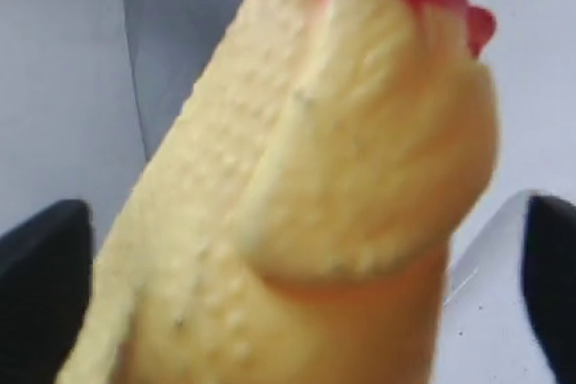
distance left right from fingers to the rubber chicken? Roughly is fine.
-> 6 mm left.
Depth to the rubber chicken, please.
a. 99 mm b. 52 mm c. 190 mm
-> a
For the gripper to line up with the rubber chicken, what vertical move in the gripper frame is needed? Roughly is fine.
-> 13 mm up.
